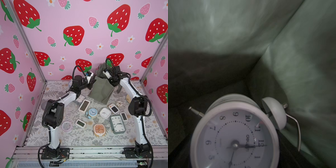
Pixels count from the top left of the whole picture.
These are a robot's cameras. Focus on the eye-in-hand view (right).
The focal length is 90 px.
depth at the spot at pixel (223, 139) ... 7.7 cm.
the spot at pixel (223, 139) / the spot at pixel (269, 143) distance ... 3.8 cm.
the spot at pixel (223, 141) or the spot at pixel (300, 150) farther away ... The spot at pixel (300, 150).
the spot at pixel (269, 143) camera depth ... 8.1 cm.
depth reading for the spot at pixel (203, 142) ... 7.1 cm.
